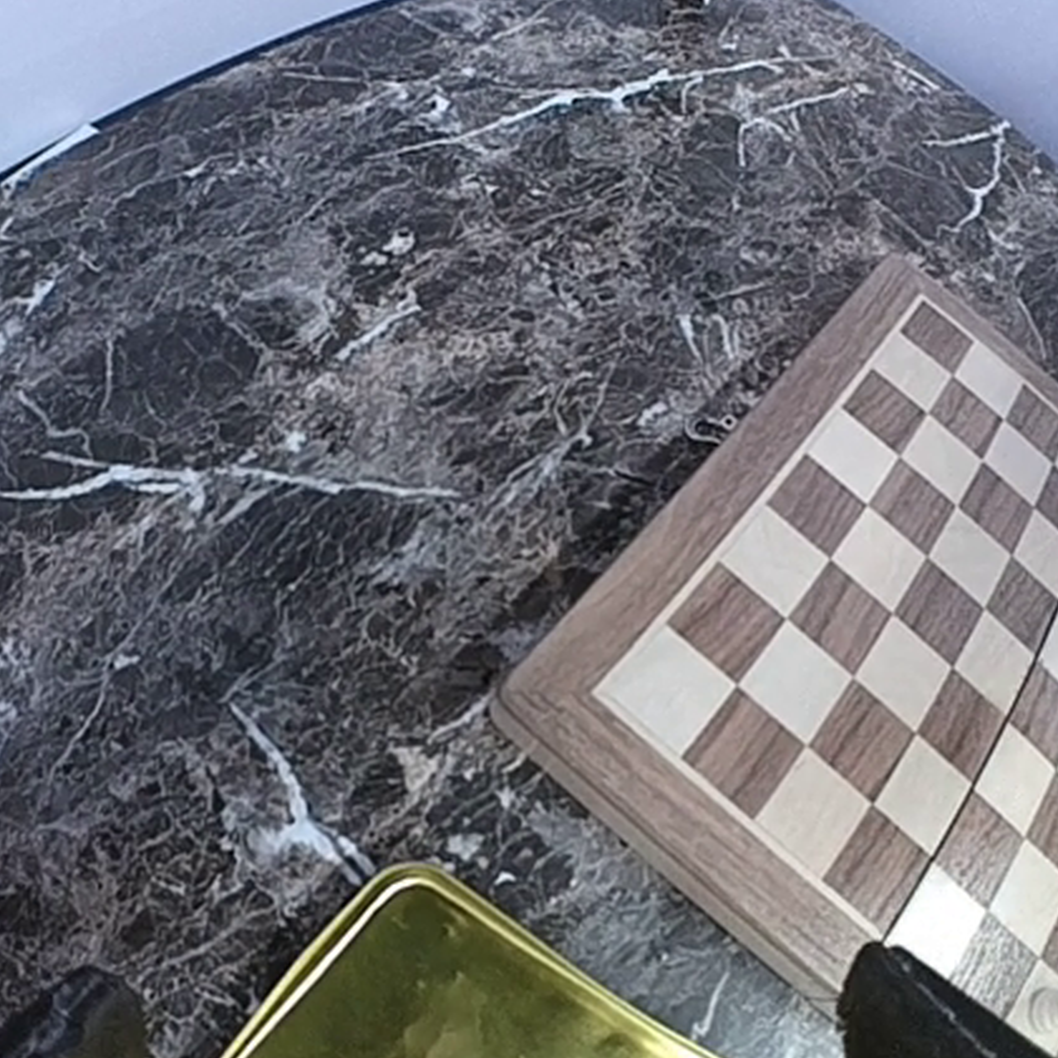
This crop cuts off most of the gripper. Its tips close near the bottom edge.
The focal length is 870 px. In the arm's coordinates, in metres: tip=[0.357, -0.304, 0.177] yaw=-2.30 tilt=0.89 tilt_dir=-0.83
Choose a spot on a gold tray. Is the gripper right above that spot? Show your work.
Gold tray: pixel (426, 1034)
Spot straight below the gripper: (427, 984)
Offset right in the image ≈ 0.000 m
Offset up in the image ≈ -0.015 m
Image right, in the arm's axes = (cos(yaw), sin(yaw)) = (cos(-2.30), sin(-2.30)) = (-0.666, -0.746)
Image up, in the arm's axes = (-sin(yaw), cos(yaw)) = (0.746, -0.666)
Move = offset right × image right + offset up × image up = 0.000 × (-0.666, -0.746) + (-0.015) × (0.746, -0.666) = (-0.011, 0.010) m
Target = tip + move = (0.357, -0.304) + (-0.011, 0.010) = (0.346, -0.294) m
Length of the move = √((-0.011)² + 0.010²) = 0.015 m
Lined up (within 0.02 m)? 0.015 < 0.02, so yes
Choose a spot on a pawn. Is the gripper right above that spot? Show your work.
Pawn: pixel (1054, 1011)
Spot straight below the gripper: (427, 984)
Offset right in the image ≈ 0.199 m
Offset up in the image ≈ -0.032 m
Image right, in the arm's axes = (cos(yaw), sin(yaw)) = (cos(-2.30), sin(-2.30)) = (-0.666, -0.746)
Image up, in the arm's axes = (-sin(yaw), cos(yaw)) = (0.746, -0.666)
Move = offset right × image right + offset up × image up = 0.199 × (-0.666, -0.746) + (-0.032) × (0.746, -0.666) = (-0.156, -0.127) m
Target = tip + move = (0.357, -0.304) + (-0.156, -0.127) = (0.201, -0.431) m
Length of the move = √((-0.156)² + (-0.127)²) = 0.201 m
Lined up (within 0.02 m)? 0.201 ≥ 0.02, so no
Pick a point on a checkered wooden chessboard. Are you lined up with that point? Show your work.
Checkered wooden chessboard: pixel (913, 668)
Spot straight below the gripper: (427, 984)
Offset right in the image ≈ 0.162 m
Offset up in the image ≈ 0.091 m
Image right, in the arm's axes = (cos(yaw), sin(yaw)) = (cos(-2.30), sin(-2.30)) = (-0.666, -0.746)
Image up, in the arm's axes = (-sin(yaw), cos(yaw)) = (0.746, -0.666)
Move = offset right × image right + offset up × image up = 0.162 × (-0.666, -0.746) + 0.091 × (0.746, -0.666) = (-0.040, -0.181) m
Target = tip + move = (0.357, -0.304) + (-0.040, -0.181) = (0.317, -0.485) m
Length of the move = √((-0.040)² + (-0.181)²) = 0.185 m
Lined up (within 0.02 m)? 0.185 ≥ 0.02, so no
